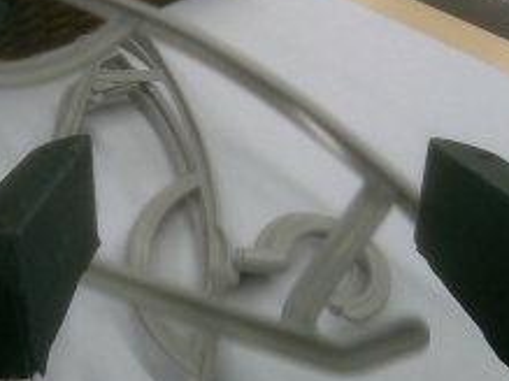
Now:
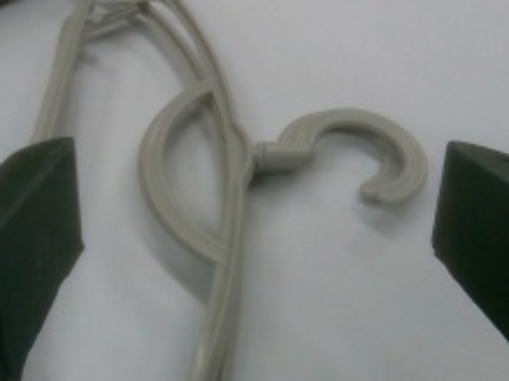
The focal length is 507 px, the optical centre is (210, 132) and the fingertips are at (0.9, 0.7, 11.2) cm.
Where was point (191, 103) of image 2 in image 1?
[181, 194]
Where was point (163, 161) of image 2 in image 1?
[152, 246]
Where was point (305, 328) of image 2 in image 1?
out of view
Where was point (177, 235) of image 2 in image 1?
[156, 336]
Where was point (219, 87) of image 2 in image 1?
[207, 182]
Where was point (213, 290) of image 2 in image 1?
out of view
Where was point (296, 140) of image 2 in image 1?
[273, 247]
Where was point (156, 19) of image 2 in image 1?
[155, 101]
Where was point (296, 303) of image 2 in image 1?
out of view
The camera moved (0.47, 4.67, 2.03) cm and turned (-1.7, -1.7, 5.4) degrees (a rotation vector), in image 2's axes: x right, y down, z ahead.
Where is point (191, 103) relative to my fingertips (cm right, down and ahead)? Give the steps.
Same point in image 1: (181, 194)
Lens distortion: small
Without the rotation = (181, 194) rotated by (1.7, 1.7, -5.4) degrees = (201, 180)
Shift in y = 180 − 103 = 77 px
Pixels from centre = 180 − 132 = 48 px
Depth = (focal length × move down − pixels from centre × move ahead) / shift = (507 × 4.67 − 48 × 2.03) / 77 = (2367.69 − 97.44) / 77 = 2270.25 / 77 = 29.5 cm
Right of the camera = (x − centre x) × depth / focal length = (191 − 210) × 29.5 / 507 = -1.1 cm
Down from the camera = (y − centre y) × depth / focal length = (103 − 132) × 29.5 / 507 = -1.7 cm
Offset = (right, down, depth) − fingertips = (-1.1, -1.7, 29.5) − (0.9, 0.7, 11.2) = (-2.0, -2.4, 18.3) cm
If I closed now, would that point be between the fingertips? no
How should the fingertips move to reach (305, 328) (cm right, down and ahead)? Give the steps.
Same point in image 1: out of view, so can't triangulate
Estimated depth ≈ 20.1 cm
Right of the camera = (x − centre x) × depth / focal length = (305 − 210) × 20.1 / 507 = 3.8 cm
Down from the camera = (y − centre y) × depth / focal length = (328 − 132) × 20.1 / 507 = 7.8 cm
Offset = (right, down, depth) − fingertips = (3.8, 7.8, 20.1) − (0.9, 0.7, 11.2) = (2.9, 7.1, 8.9) cm
If I closed now, would that point be between the fingertips? no
